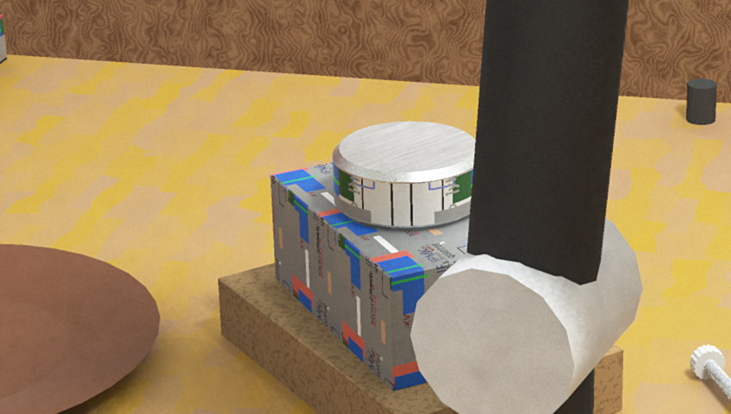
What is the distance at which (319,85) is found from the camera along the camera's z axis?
168.6 cm

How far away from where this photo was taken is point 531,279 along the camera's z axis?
0.93 metres

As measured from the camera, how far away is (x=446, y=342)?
957 millimetres

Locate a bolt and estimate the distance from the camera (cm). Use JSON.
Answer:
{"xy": [711, 366], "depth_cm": 120.3}

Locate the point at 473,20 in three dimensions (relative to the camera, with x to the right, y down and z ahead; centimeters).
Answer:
(10.5, -18.1, 203.3)

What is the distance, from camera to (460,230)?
115.4 cm

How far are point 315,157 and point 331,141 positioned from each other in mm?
34

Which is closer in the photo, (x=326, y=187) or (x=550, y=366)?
(x=550, y=366)

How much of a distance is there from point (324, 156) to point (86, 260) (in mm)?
255

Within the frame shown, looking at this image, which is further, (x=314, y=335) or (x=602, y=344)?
(x=314, y=335)

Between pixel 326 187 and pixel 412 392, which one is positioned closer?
pixel 412 392

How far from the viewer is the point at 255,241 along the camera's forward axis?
1411 millimetres

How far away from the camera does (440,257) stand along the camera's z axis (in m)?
1.12

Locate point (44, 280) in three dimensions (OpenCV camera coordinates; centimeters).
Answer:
(-20.5, 4.7, 134.0)

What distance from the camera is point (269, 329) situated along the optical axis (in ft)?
4.01

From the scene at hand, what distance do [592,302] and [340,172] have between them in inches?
9.86

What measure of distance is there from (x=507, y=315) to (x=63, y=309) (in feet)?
1.48

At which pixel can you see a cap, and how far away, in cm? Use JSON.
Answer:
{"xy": [701, 102], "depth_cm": 157.6}

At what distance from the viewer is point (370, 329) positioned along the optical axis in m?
1.14
